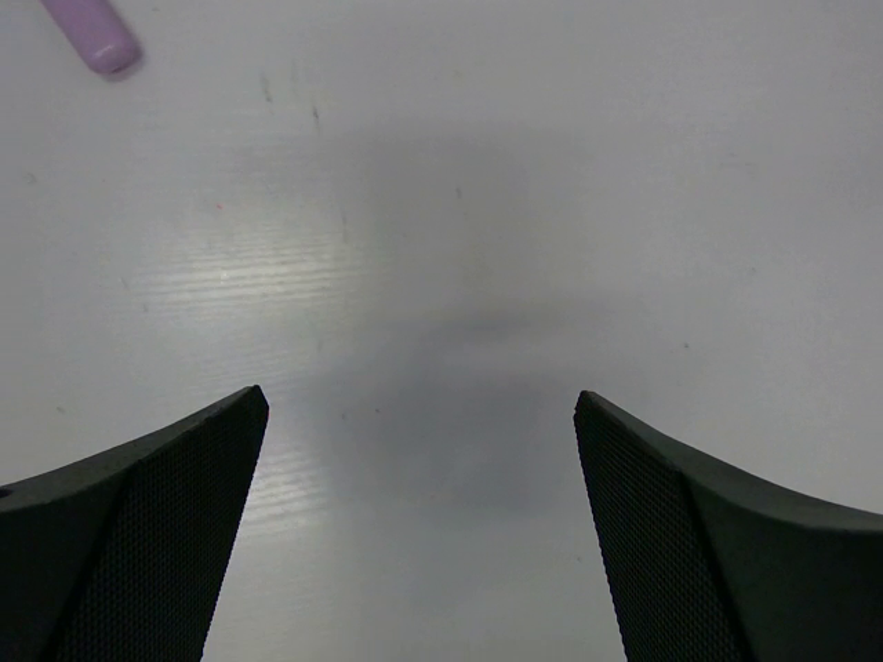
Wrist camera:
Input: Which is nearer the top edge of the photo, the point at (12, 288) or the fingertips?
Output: The point at (12, 288) is closer to the top edge than the fingertips.
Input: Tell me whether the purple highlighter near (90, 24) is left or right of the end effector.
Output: Left, that's it.
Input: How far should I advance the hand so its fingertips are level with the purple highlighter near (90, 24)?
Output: Still 192 millimetres.
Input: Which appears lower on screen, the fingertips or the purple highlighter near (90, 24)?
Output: In the camera image, the fingertips appear lower than the purple highlighter near (90, 24).
